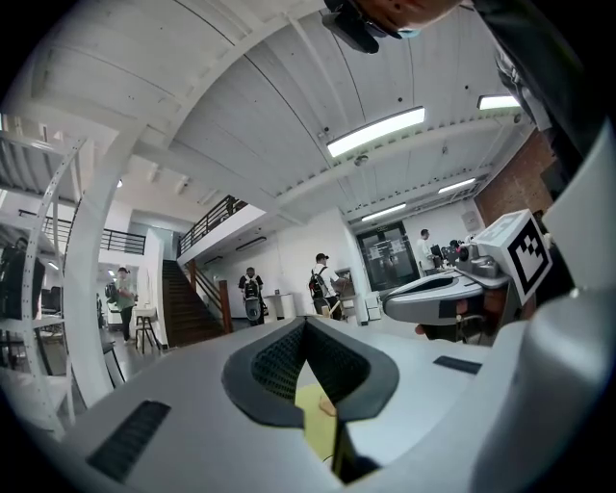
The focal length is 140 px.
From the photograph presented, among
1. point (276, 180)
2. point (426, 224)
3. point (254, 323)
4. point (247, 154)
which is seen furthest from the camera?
point (426, 224)

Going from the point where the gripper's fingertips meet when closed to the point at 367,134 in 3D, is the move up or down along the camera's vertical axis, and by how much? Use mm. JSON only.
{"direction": "up", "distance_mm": 1292}

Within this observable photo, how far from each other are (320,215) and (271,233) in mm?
1651

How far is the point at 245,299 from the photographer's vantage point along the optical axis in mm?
2884

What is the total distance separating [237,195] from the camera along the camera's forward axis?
2083 mm

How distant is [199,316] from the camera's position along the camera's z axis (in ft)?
9.921

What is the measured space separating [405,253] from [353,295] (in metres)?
3.381

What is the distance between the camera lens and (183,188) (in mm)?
5049

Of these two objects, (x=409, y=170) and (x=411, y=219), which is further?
(x=411, y=219)

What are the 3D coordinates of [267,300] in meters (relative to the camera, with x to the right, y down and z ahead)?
(-1.060, 1.469, 3.811)

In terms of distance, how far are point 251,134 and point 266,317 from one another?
397.5cm

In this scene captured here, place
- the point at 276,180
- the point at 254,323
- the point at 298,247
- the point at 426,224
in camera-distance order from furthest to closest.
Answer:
the point at 426,224 > the point at 298,247 > the point at 254,323 > the point at 276,180

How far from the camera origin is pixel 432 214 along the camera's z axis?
4.303m

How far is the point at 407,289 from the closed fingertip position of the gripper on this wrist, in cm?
12.4

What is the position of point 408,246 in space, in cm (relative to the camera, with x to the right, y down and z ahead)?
(389.4, -7.3, 480.5)

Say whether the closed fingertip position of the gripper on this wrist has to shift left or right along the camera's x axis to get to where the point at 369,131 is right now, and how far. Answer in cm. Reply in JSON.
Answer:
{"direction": "right", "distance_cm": 67.5}

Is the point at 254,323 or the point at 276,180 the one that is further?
the point at 254,323

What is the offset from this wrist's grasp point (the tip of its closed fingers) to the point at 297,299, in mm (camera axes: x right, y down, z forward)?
(-210, 1344, 3644)

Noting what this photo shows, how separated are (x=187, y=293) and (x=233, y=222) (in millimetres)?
2692

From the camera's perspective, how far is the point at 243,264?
481.2 cm

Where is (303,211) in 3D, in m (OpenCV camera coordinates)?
(-0.045, -0.932, 3.614)

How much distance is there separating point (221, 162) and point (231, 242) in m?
3.076

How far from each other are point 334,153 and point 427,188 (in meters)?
3.515

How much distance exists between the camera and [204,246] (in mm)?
3956

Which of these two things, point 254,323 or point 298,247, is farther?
point 298,247

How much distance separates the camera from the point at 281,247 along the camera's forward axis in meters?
4.189

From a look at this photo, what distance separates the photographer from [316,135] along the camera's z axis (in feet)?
5.304
